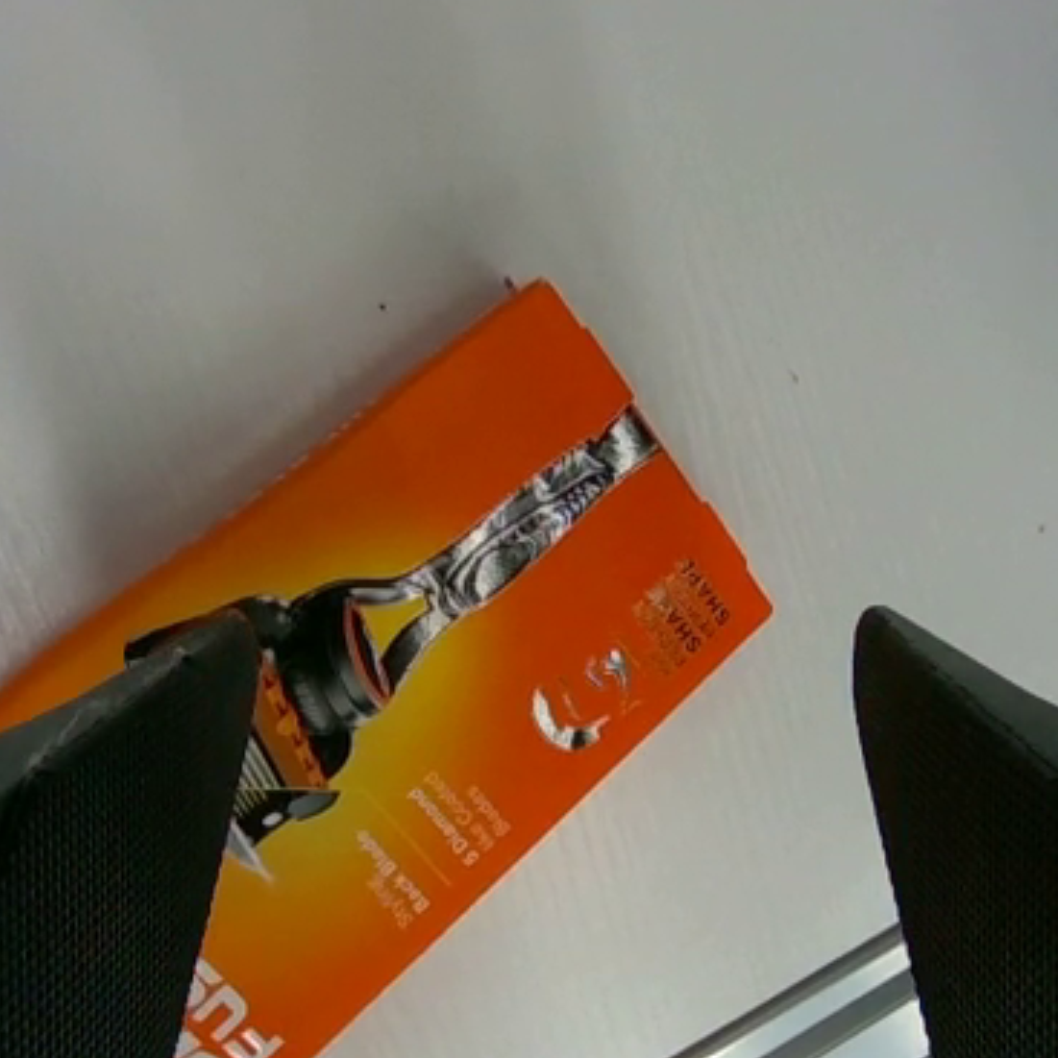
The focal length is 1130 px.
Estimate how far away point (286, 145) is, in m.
0.245
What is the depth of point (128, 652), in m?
0.219
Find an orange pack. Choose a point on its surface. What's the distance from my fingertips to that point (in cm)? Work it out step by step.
Where the fingertips would meet: at (543, 636), depth ≈ 14.9 cm
Orange pack: at (491, 583), depth ≈ 24.7 cm
Forward = object depth − fingertip depth = 24.7 − 14.9 = 9.8 cm
Right of the fingertips ≈ -1.2 cm
Down from the fingertips ≈ 0.1 cm
Straight-line distance = √(forward² + right² + down²) = √(9.8² + (-1.2)² + 0.1²) = 9.9 cm
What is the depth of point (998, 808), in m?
0.098
